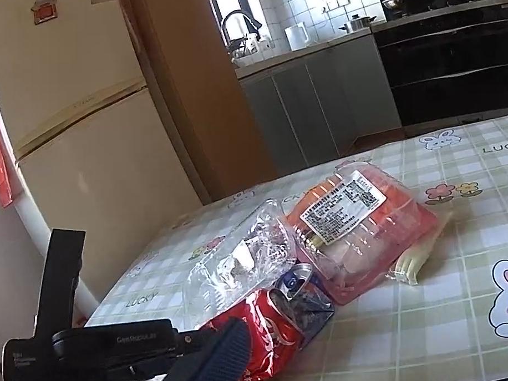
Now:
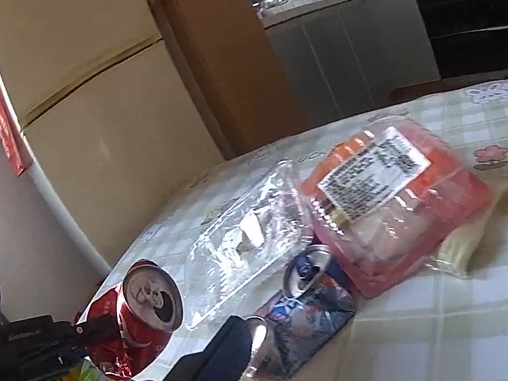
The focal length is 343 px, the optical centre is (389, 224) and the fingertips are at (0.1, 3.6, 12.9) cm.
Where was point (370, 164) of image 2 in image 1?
[340, 200]
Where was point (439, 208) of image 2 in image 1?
[394, 232]
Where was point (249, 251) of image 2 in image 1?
[241, 274]
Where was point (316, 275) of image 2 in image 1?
[301, 286]
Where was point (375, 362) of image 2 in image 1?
[350, 350]
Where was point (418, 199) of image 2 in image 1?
[378, 226]
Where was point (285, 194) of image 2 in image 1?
[272, 226]
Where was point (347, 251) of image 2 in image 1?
[323, 270]
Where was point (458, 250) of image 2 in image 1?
[410, 263]
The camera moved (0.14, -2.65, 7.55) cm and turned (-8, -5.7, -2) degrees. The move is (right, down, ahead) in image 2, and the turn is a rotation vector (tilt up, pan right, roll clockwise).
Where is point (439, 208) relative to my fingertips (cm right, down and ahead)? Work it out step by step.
Same point in image 1: (394, 232)
Lens distortion: small
Corrected for the turn = (394, 232) rotated by (8, 5.7, 2) degrees = (429, 185)
Disparity in y = 185 − 208 = -23 px
Pixels from centre = 185 − 224 = -39 px
Depth = (focal length × move down − pixels from centre × move ahead) ÷ disparity = (343 × (-2.65) − (-39) × 7.55) ÷ (-23) = (-908.95 − (-294.45)) ÷ (-23) = -614.5 ÷ (-23) = 26.7 cm
Right of the camera = (x − centre x) × depth ÷ focal length = (439 − 389) × 26.7 ÷ 343 = 3.9 cm
Down from the camera = (y − centre y) × depth ÷ focal length = (208 − 224) × 26.7 ÷ 343 = -1.2 cm
From the fingertips = (right, down, depth) − fingertips = (3.9, -1.2, 26.7) − (0.1, 3.6, 12.9) = (3.8, -4.8, 13.8) cm
Would closing now pinch that exact spot? no
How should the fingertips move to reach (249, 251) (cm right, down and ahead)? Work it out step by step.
Same point in image 1: (241, 274)
Lens distortion: too large to triangulate
Depth by eye ≈ 31.5 cm
Right of the camera ≈ -13.7 cm
Down from the camera ≈ 2.6 cm
From the fingertips = (right, down, depth) − fingertips = (-13.7, 2.6, 31.5) − (0.1, 3.6, 12.9) = (-13.8, -1.0, 18.6) cm
Would closing now pinch that exact spot? no
